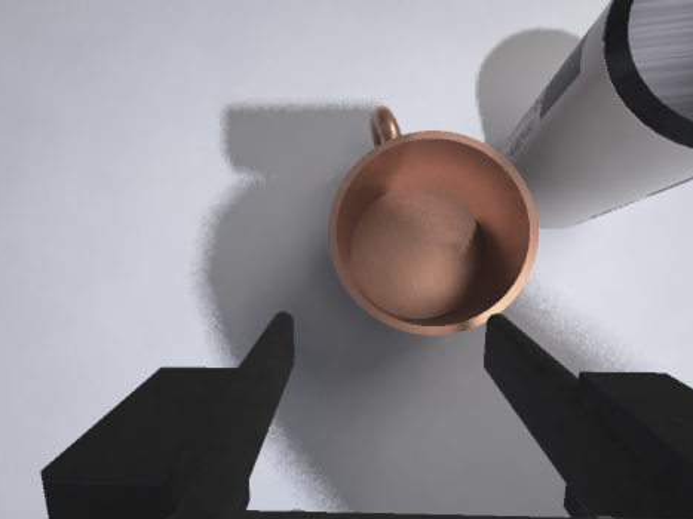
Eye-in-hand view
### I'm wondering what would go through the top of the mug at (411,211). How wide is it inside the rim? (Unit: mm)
80

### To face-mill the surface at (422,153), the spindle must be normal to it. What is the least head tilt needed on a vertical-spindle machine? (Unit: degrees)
90

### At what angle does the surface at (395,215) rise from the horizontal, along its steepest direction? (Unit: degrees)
0

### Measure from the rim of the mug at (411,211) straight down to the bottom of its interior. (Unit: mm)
67

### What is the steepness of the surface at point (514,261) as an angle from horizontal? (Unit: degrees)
90

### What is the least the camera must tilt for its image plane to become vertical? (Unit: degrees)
81

